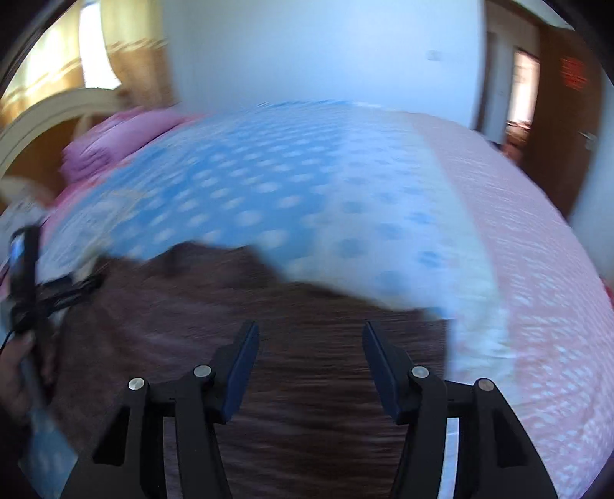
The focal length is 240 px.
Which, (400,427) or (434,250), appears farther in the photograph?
(434,250)

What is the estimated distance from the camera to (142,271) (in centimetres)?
23.5

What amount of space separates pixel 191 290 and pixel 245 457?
0.163 m

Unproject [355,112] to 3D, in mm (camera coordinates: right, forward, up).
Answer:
(173, 758, 578)

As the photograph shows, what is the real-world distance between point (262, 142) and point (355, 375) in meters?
0.542

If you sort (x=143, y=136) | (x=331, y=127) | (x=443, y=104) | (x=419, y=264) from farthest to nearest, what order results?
(x=443, y=104), (x=143, y=136), (x=331, y=127), (x=419, y=264)

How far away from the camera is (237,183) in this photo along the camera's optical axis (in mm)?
376

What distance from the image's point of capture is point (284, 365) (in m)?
0.158

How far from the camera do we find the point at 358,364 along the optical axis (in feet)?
0.506

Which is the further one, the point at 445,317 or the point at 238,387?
the point at 445,317

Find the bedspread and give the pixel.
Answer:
(537, 269)

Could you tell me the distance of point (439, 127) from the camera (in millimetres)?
661

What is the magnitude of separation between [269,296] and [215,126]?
810 millimetres

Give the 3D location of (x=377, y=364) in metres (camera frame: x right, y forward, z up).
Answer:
(0.026, 0.085, -0.040)

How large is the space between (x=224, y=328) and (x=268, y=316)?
3.9cm

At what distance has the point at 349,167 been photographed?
1.256ft

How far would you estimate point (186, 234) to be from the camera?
0.292 metres

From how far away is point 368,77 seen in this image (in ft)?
4.533
